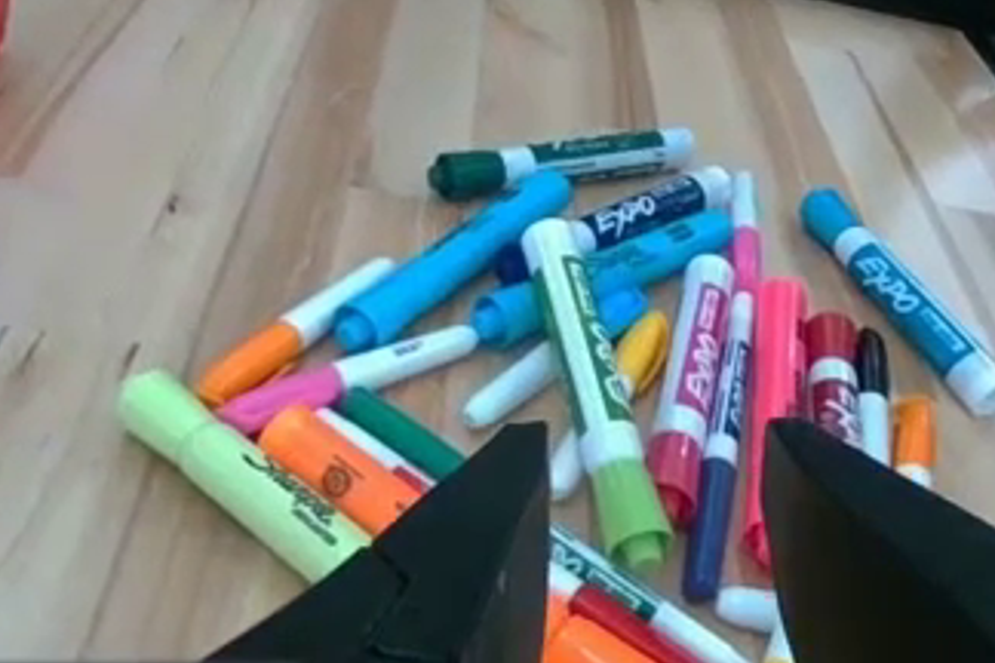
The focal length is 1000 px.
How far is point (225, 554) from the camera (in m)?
0.250
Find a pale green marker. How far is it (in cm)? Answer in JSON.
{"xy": [634, 523], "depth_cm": 25.9}
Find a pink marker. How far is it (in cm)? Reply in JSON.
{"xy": [394, 363], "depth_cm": 30.0}
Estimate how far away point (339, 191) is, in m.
0.375
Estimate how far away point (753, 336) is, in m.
0.348
